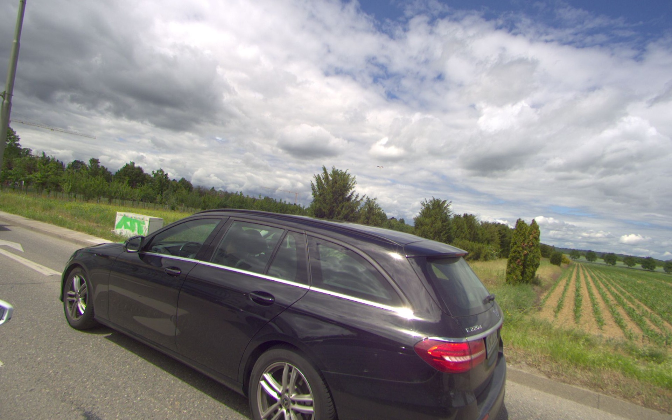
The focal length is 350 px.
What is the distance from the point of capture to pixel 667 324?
53.5ft

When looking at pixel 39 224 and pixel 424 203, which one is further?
pixel 424 203

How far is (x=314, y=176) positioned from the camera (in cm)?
1954

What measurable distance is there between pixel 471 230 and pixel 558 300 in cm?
2130

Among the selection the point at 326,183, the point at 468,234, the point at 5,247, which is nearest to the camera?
the point at 5,247

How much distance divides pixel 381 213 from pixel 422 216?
988cm

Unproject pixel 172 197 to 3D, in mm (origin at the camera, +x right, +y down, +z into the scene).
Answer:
(-28204, -3553, 58892)

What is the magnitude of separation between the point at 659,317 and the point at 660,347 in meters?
7.25

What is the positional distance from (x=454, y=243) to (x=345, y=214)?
18030 millimetres

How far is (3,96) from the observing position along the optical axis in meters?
16.8

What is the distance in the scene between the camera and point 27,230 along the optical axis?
35.3ft

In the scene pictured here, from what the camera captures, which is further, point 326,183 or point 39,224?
point 326,183

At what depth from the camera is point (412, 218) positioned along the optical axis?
3002 cm

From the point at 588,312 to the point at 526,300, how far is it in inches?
215

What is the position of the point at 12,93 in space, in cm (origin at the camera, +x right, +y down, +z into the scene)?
(-1606, -597, 1706)

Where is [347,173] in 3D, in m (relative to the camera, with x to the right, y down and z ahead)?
(0.54, -2.54, 19.96)

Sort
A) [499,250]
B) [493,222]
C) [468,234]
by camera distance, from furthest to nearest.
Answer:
[493,222] > [499,250] > [468,234]

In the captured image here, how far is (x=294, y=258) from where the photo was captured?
3631 mm

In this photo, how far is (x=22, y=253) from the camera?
7.18 meters

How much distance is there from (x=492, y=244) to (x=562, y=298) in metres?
28.5

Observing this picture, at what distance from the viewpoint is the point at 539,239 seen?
1990 centimetres

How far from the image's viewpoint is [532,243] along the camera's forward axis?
20.0 m

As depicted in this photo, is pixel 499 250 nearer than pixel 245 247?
No
